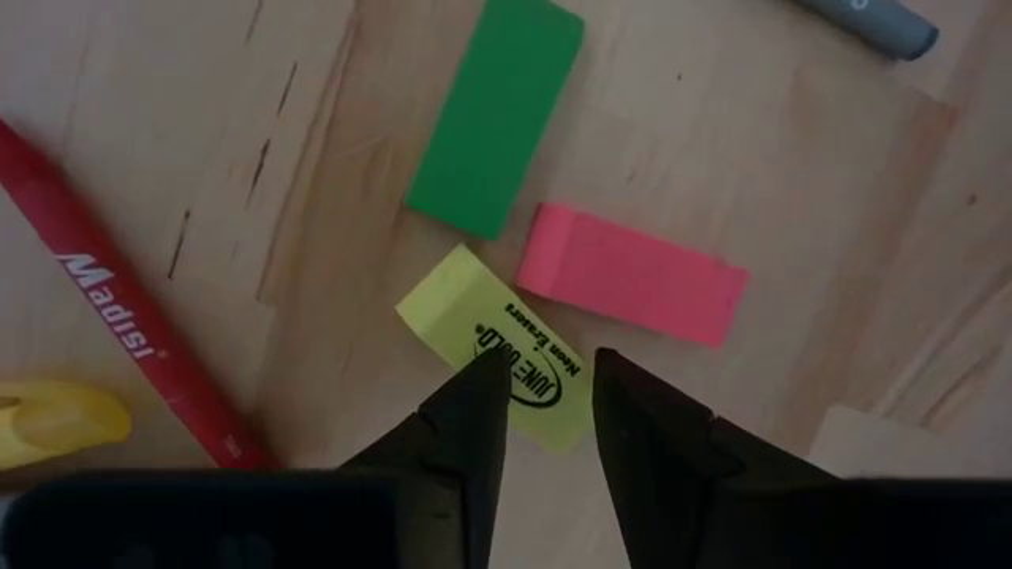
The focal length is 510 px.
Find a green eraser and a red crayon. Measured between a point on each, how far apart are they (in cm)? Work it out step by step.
Green eraser: pixel (494, 109), depth: about 9.9 cm
Red crayon: pixel (135, 323), depth: about 9.2 cm
Offset across the image: about 7.6 cm
Depth offset = 9.9 - 9.2 = 0.7 cm
Distance = sqrt(offset across the image^2 + depth offset^2) = sqrt(7.6^2 + 0.7^2) = 7.6 cm
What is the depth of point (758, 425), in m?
0.129
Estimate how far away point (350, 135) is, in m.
0.099
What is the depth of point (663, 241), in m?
0.114
